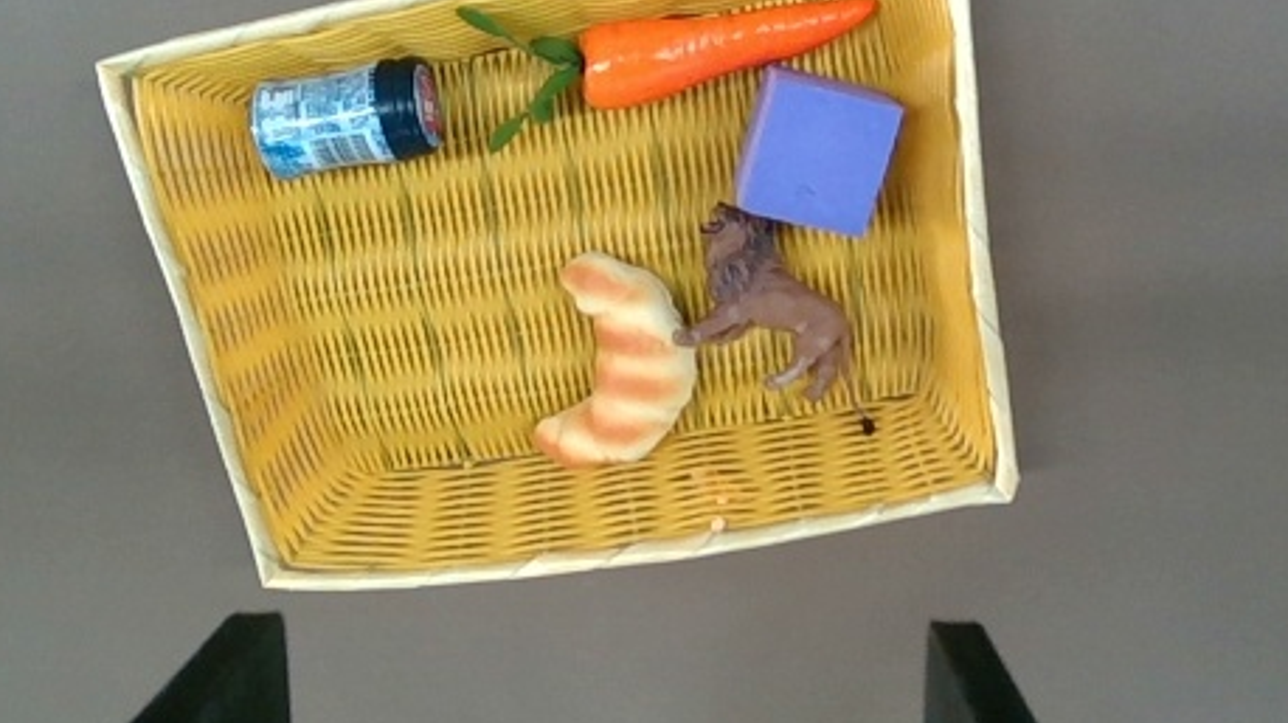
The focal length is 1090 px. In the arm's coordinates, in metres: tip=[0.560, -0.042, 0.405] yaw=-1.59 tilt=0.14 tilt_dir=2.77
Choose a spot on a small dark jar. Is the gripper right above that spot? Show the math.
Small dark jar: pixel (338, 113)
Spot straight below the gripper: (698, 174)
Error right in the picture ≈ -0.164 m
Error up in the picture ≈ 0.038 m
Picture right, in the arm's axes = (cos(yaw), sin(yaw)) = (cos(-1.59), sin(-1.59)) = (-0.019, -1.000)
Picture up, in the arm's axes = (-sin(yaw), cos(yaw)) = (1.000, -0.019)
Move = error right · picture right + error up · picture up = -0.164 · (-0.019, -1.000) + 0.038 · (1.000, -0.019) = (0.041, 0.163) m
Target = tip + move = (0.560, -0.042) + (0.041, 0.163) = (0.601, 0.121) m
Distance to move = √(0.041² + 0.163²) = 0.168 m
Lined up (within 0.02 m)? 0.168 ≥ 0.02, so no
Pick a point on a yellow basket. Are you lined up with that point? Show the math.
Yellow basket: pixel (209, 305)
Spot straight below the gripper: (698, 174)
Error right in the picture ≈ -0.240 m
Error up in the picture ≈ -0.057 m
Picture right, in the arm's axes = (cos(yaw), sin(yaw)) = (cos(-1.59), sin(-1.59)) = (-0.019, -1.000)
Picture up, in the arm's axes = (-sin(yaw), cos(yaw)) = (1.000, -0.019)
Move = error right · picture right + error up · picture up = -0.240 · (-0.019, -1.000) + (-0.057) · (1.000, -0.019) = (-0.052, 0.241) m
Target = tip + move = (0.560, -0.042) + (-0.052, 0.241) = (0.508, 0.199) m
Distance to move = √((-0.052)² + 0.241²) = 0.247 m
Lined up (within 0.02 m)? 0.247 ≥ 0.02, so no
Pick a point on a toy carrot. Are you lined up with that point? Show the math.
Toy carrot: pixel (712, 49)
Spot straight below the gripper: (698, 174)
Error right in the picture ≈ 0.009 m
Error up in the picture ≈ 0.065 m
Picture right, in the arm's axes = (cos(yaw), sin(yaw)) = (cos(-1.59), sin(-1.59)) = (-0.019, -1.000)
Picture up, in the arm's axes = (-sin(yaw), cos(yaw)) = (1.000, -0.019)
Move = error right · picture right + error up · picture up = 0.009 · (-0.019, -1.000) + 0.065 · (1.000, -0.019) = (0.065, -0.010) m
Target = tip + move = (0.560, -0.042) + (0.065, -0.010) = (0.625, -0.052) m
Distance to move = √(0.065² + (-0.010)²) = 0.066 m
Lined up (within 0.02 m)? 0.066 ≥ 0.02, so no
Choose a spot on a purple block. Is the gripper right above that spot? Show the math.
Purple block: pixel (814, 150)
Spot straight below the gripper: (698, 174)
Error right in the picture ≈ 0.054 m
Error up in the picture ≈ 0.022 m
Picture right, in the arm's axes = (cos(yaw), sin(yaw)) = (cos(-1.59), sin(-1.59)) = (-0.019, -1.000)
Picture up, in the arm's axes = (-sin(yaw), cos(yaw)) = (1.000, -0.019)
Move = error right · picture right + error up · picture up = 0.054 · (-0.019, -1.000) + 0.022 · (1.000, -0.019) = (0.021, -0.054) m
Target = tip + move = (0.560, -0.042) + (0.021, -0.054) = (0.581, -0.096) m
Distance to move = √(0.021² + (-0.054)²) = 0.058 m
Lined up (within 0.02 m)? 0.058 ≥ 0.02, so no
